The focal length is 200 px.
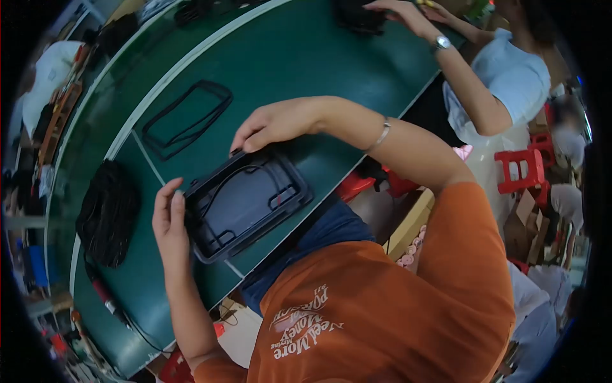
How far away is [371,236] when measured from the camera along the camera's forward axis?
19.43 inches

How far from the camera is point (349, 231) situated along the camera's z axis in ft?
1.547

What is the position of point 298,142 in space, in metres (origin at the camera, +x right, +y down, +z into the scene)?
(-0.001, -0.077, 0.299)

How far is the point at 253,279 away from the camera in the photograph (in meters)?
0.472

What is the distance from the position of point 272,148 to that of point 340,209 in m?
0.299

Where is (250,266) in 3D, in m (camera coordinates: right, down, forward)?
(-0.080, 0.123, 0.299)

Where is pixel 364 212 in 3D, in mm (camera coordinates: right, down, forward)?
(359, 114, 1031)

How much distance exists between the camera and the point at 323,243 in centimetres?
46.1

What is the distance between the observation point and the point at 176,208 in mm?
227

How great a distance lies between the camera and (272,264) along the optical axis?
1.558ft

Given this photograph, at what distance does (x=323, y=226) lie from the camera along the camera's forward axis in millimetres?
468

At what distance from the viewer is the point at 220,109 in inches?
11.89

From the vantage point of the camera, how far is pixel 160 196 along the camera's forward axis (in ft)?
0.745

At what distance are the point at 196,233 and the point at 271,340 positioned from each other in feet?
0.630

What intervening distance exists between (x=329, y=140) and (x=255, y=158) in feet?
0.397
